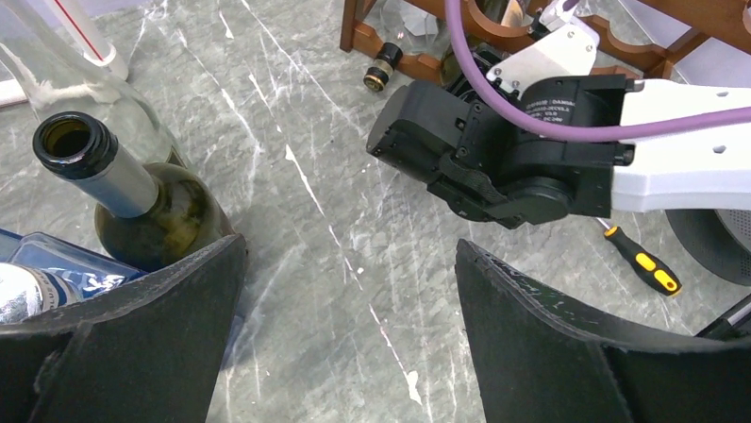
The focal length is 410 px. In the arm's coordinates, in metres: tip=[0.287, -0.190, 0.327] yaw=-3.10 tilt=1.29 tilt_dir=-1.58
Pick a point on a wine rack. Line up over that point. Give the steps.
Wine rack: pixel (708, 2)
Where the gripper would land: (317, 327)
Gap right in the image ≈ 0.290 m
Gap up in the image ≈ 0.232 m
Image right, in the arm's axes = (cos(yaw), sin(yaw)) = (cos(-3.10), sin(-3.10)) = (-0.999, -0.042)
Image up, in the arm's axes = (-sin(yaw), cos(yaw)) = (0.042, -0.999)
Move = gap right * image right + gap up * image up = 0.290 * (-0.999, -0.042) + 0.232 * (0.042, -0.999) = (-0.280, -0.244) m
Goal = tip + move = (0.287, -0.190) + (-0.280, -0.244) = (0.007, -0.434) m
Length of the move = sqrt((-0.280)^2 + (-0.244)^2) = 0.371 m
Already lined up (within 0.02 m)? 0.371 >= 0.02, so no
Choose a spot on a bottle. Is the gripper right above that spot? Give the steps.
Bottle: pixel (66, 85)
Where the gripper would land: (317, 327)
Gap right in the image ≈ -0.179 m
Gap up in the image ≈ 0.128 m
Image right, in the arm's axes = (cos(yaw), sin(yaw)) = (cos(-3.10), sin(-3.10)) = (-0.999, -0.042)
Image up, in the arm's axes = (-sin(yaw), cos(yaw)) = (0.042, -0.999)
Move = gap right * image right + gap up * image up = -0.179 * (-0.999, -0.042) + 0.128 * (0.042, -0.999) = (0.184, -0.120) m
Goal = tip + move = (0.287, -0.190) + (0.184, -0.120) = (0.471, -0.310) m
Length of the move = sqrt(0.184^2 + (-0.120)^2) = 0.220 m
Lined up (within 0.02 m)? 0.220 >= 0.02, so no
